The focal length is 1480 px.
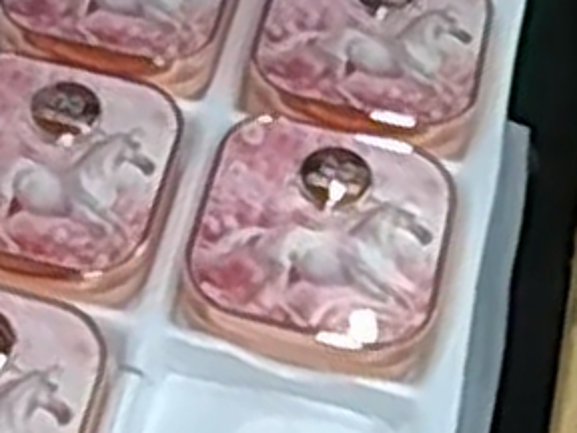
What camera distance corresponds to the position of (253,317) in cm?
44.1

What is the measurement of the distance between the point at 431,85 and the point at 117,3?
0.110m

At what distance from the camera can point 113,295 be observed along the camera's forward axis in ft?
1.485

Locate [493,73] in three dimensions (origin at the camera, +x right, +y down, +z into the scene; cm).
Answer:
(6.9, -4.8, 50.2)

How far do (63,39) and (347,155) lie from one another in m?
0.104

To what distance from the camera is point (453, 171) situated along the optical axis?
48.3 centimetres

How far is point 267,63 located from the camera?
49.1cm

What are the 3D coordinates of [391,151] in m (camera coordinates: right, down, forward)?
(0.033, -0.021, 0.475)

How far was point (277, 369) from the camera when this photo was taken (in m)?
0.446

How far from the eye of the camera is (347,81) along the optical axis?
0.490 meters

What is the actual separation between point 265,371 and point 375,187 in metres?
0.068

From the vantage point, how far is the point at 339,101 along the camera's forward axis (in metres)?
0.491

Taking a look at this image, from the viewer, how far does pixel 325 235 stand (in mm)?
453

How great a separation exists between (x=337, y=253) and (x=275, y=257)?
0.062 feet

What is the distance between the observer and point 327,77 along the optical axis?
49.0 centimetres

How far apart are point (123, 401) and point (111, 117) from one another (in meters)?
0.093

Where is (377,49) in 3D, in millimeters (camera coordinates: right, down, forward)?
(30, -56, 498)

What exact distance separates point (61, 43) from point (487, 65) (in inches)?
5.67
